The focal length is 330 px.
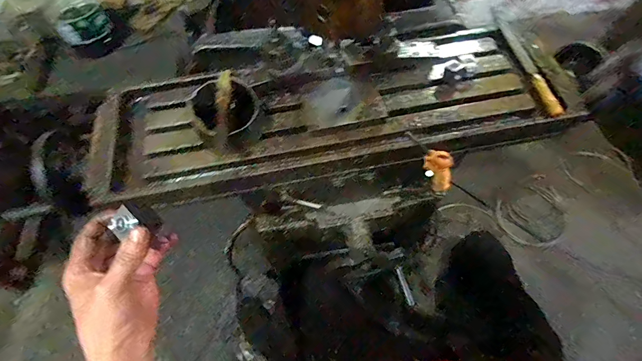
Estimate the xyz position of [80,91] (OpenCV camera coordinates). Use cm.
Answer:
(-99.0, -36.5, 138.0)

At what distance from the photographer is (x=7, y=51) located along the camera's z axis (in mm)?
1231

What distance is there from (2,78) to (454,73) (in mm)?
1531

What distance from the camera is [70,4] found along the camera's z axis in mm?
1187

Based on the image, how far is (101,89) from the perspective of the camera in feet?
4.64

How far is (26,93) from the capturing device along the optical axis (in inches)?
50.07

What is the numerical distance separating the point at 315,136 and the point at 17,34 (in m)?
1.41

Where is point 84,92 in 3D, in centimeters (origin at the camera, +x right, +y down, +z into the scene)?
(-97.8, -36.2, 138.7)

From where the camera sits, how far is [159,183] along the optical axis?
1.710 feet

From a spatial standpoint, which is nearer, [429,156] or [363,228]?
[429,156]

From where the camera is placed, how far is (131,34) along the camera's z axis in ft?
4.46

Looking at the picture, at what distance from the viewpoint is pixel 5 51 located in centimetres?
122.6

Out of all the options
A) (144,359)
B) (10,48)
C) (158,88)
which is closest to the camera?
(144,359)

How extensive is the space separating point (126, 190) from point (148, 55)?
1.18 metres

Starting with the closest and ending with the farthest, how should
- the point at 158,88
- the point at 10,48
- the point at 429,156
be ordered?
1. the point at 429,156
2. the point at 158,88
3. the point at 10,48

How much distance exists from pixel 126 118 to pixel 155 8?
3.294 ft

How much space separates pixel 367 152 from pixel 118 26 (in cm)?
130.1

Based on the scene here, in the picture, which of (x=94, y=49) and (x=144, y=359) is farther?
(x=94, y=49)

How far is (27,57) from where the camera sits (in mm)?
1270

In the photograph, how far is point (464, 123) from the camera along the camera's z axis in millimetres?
564

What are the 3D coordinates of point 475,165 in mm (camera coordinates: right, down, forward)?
(286, -28, 622)

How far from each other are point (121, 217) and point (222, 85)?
29.3 cm

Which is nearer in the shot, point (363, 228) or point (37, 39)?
point (363, 228)
